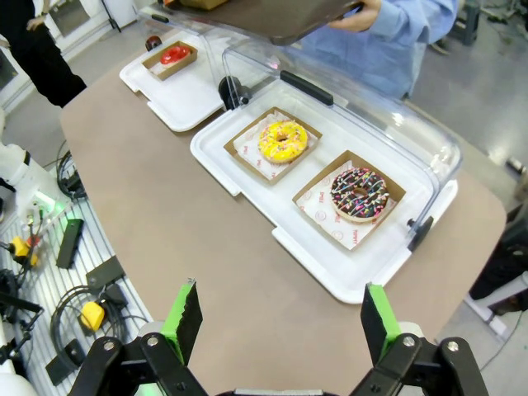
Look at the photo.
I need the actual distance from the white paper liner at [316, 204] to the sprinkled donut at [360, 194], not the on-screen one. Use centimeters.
Approx. 7.8 cm.
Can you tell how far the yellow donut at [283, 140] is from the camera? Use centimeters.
Approx. 55.2 cm.
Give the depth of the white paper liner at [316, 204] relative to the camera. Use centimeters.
Approx. 49.8 cm.
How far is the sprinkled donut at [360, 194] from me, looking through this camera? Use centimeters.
Approx. 45.6 cm.
